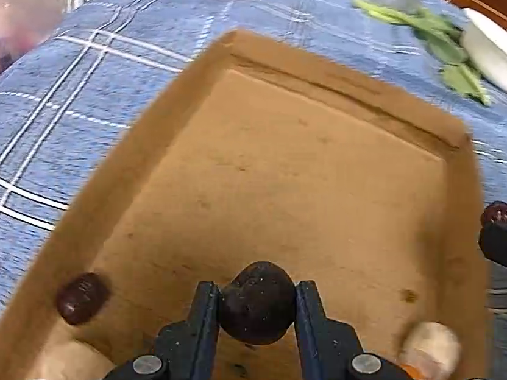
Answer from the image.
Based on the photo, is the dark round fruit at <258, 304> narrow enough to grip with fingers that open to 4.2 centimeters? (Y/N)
Y
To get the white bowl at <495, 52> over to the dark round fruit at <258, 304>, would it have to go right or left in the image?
Left
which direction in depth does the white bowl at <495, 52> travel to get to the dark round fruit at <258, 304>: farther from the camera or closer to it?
Closer
